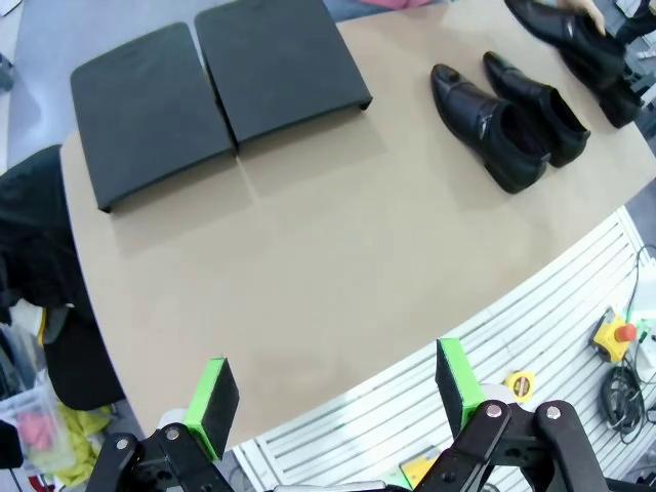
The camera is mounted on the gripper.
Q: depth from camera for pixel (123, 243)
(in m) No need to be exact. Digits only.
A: 0.50
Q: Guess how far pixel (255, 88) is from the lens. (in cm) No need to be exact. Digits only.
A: 50
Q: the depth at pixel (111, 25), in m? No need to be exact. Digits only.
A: 1.69
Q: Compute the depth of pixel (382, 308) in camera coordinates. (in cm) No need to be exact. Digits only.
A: 51
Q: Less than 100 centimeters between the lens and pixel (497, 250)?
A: yes
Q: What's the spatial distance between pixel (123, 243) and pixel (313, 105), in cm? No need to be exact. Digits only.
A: 35
